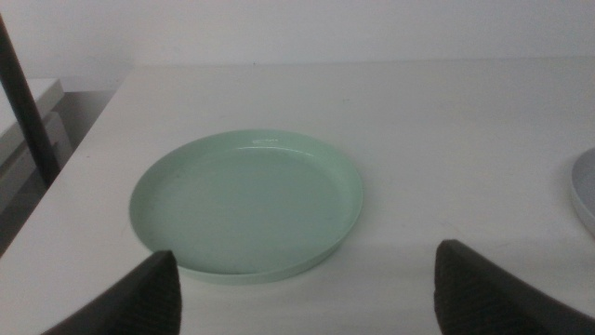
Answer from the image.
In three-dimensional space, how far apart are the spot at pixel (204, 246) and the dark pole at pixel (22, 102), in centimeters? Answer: 20.9 centimeters.
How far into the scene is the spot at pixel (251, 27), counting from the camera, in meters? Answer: 0.567 meters.
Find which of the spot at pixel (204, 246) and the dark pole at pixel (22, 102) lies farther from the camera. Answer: The dark pole at pixel (22, 102).
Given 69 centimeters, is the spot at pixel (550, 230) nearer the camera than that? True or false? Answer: True.
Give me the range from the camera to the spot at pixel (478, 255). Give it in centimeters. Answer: 10.4 centimeters.
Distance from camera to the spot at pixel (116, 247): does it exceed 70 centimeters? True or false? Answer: False.
